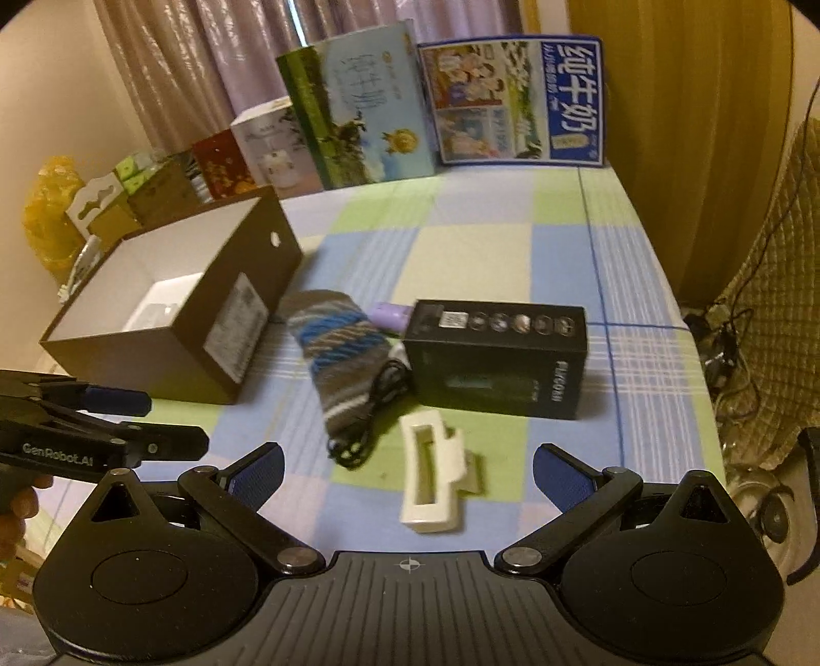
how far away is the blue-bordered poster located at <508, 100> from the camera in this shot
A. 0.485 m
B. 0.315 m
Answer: A
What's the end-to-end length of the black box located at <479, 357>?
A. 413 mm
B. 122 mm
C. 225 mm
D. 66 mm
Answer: B
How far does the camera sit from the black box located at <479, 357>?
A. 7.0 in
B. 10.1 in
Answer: B
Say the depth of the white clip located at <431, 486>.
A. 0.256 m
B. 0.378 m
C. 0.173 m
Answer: A
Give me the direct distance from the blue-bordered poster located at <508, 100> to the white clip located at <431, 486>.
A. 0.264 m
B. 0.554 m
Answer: B
